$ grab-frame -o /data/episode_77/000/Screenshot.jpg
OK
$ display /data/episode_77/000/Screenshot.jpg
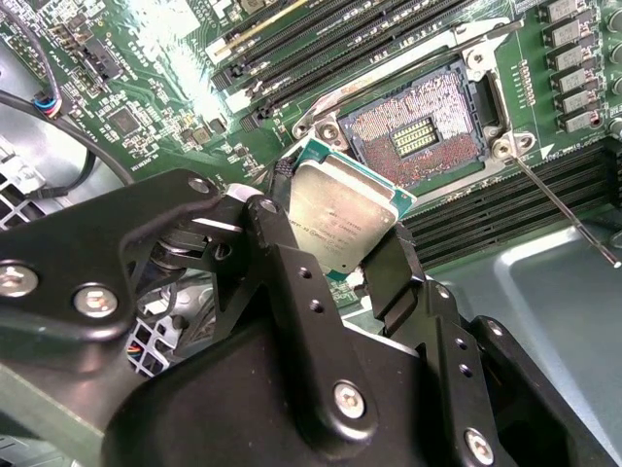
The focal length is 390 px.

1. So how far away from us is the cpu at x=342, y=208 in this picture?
5.9 inches
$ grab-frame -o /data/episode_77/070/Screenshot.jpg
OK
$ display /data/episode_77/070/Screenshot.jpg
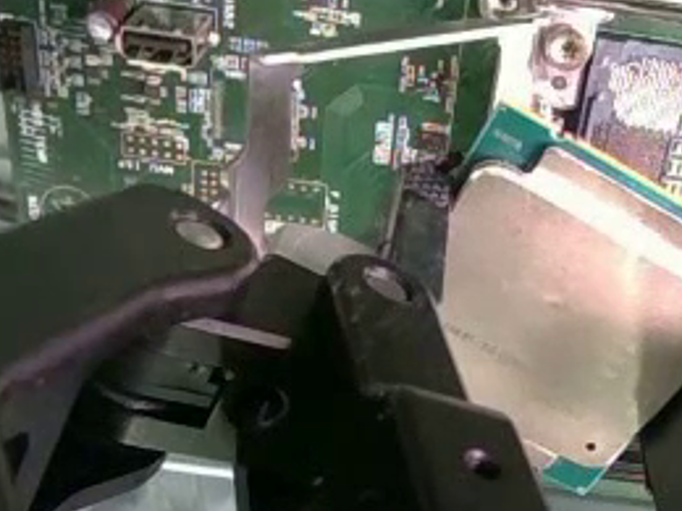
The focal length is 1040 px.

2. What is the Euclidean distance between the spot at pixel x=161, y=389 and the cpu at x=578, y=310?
2.5 inches
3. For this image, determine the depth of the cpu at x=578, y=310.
5.8 inches
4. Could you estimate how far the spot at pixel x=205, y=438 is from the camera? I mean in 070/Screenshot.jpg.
4.6 inches
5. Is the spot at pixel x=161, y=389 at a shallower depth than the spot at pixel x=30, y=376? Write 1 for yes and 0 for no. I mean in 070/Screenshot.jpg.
0
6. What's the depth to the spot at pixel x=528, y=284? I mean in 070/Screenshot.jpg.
5.8 inches
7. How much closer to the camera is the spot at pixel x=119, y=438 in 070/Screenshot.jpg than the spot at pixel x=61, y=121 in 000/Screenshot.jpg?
2.5 inches
